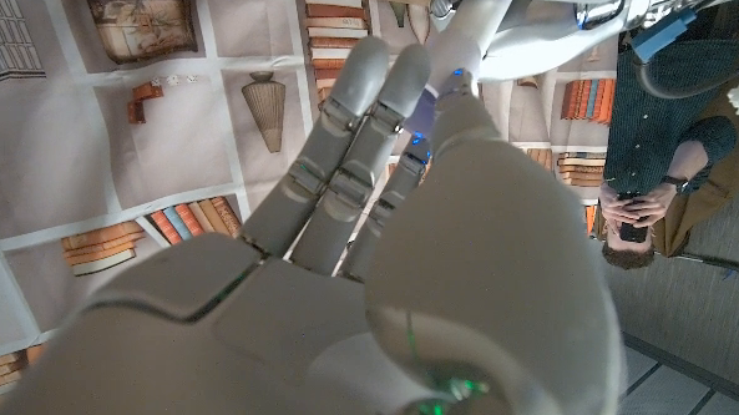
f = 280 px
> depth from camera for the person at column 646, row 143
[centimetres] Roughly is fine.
102
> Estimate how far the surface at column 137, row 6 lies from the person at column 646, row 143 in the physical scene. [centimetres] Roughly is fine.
149
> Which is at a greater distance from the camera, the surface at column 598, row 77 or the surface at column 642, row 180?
surface at column 642, row 180
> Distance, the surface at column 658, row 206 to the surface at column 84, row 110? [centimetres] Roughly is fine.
158
